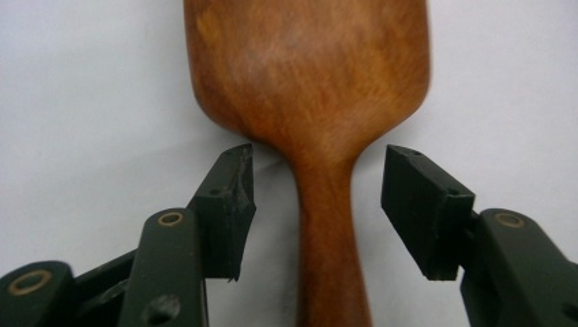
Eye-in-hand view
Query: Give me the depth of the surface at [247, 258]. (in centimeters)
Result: 11.6 centimeters
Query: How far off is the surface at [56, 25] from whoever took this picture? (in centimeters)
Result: 13.0 centimeters
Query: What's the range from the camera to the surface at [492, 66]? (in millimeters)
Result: 139 millimeters
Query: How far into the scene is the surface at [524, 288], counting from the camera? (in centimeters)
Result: 4.9 centimeters
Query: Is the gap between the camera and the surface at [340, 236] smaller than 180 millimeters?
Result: Yes
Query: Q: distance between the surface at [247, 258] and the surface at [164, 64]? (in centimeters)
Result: 9.0 centimeters
